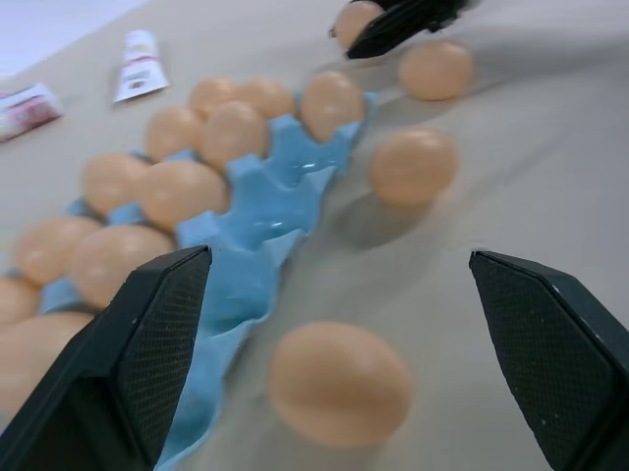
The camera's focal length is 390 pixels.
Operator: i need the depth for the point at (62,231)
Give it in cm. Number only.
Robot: 17.9
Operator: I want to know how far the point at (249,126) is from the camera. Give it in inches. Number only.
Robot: 8.5
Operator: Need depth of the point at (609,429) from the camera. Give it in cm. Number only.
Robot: 5.9
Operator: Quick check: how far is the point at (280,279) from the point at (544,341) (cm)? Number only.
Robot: 14.3
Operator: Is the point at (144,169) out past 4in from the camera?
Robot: Yes
